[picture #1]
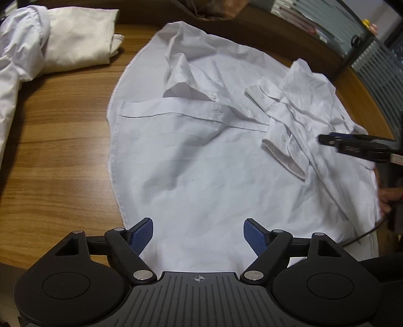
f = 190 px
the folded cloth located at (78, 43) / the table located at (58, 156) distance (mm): 224
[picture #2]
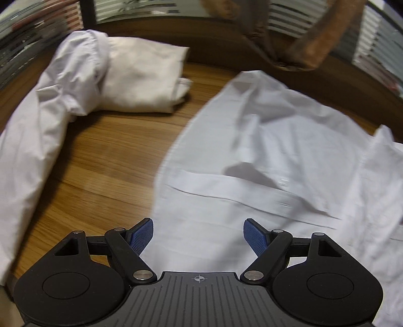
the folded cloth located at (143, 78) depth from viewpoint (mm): 291
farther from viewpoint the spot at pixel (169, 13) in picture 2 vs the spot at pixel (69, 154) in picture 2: spot at pixel (169, 13) in picture 2
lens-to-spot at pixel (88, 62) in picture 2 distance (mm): 246
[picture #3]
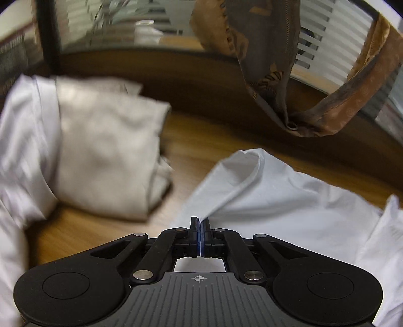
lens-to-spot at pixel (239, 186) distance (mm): 259
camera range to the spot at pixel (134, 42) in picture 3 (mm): 252
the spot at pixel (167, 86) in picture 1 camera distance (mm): 256
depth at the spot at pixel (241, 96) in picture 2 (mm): 343
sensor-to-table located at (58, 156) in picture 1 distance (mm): 191
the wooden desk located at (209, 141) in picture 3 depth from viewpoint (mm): 315
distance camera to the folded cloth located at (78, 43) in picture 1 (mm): 228
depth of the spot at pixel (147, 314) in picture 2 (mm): 39
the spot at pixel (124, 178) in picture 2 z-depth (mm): 237
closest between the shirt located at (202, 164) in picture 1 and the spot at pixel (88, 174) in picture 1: spot at pixel (88, 174) in picture 1
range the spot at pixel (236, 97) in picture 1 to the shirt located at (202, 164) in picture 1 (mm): 165
